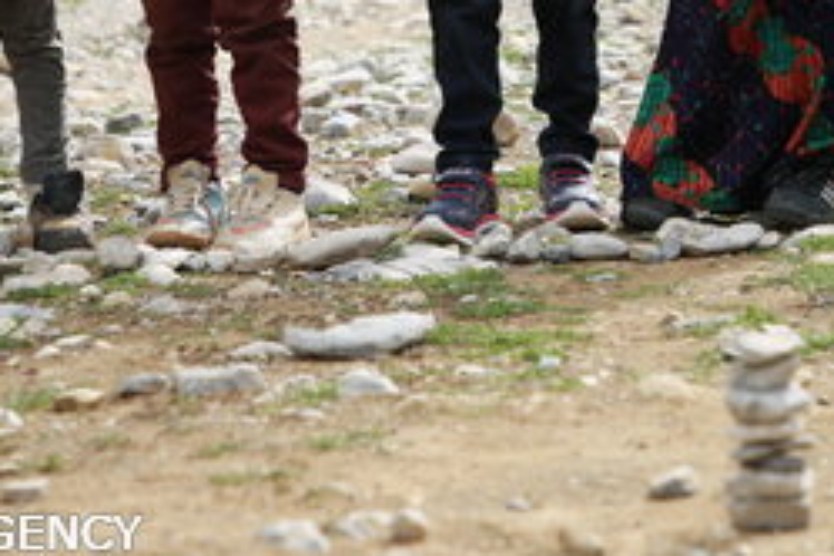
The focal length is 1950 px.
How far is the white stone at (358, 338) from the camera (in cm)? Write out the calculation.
Edges: (280, 343), (436, 323)
Physical size ~ 31.4 cm
Size in the image = sqrt((436 - 280)**2 + (343 - 323)**2) = 157 px
Depth = focal length * physical size / size in the image = 1950 * 31.4 / 157 = 390.0 cm
